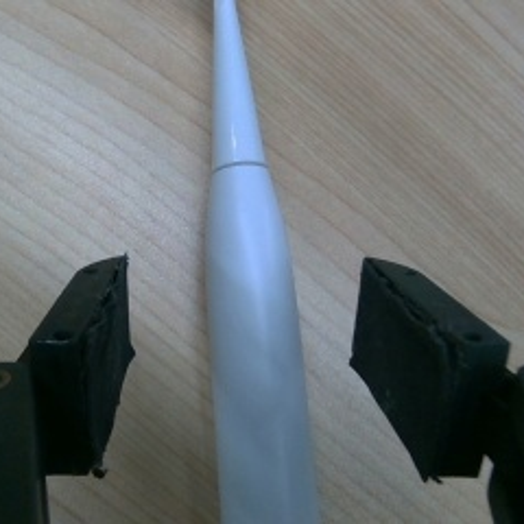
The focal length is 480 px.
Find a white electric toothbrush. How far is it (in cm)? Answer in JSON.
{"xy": [247, 328], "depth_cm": 12.0}
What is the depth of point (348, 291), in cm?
14.6
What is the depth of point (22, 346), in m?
0.135
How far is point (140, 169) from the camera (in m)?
0.147
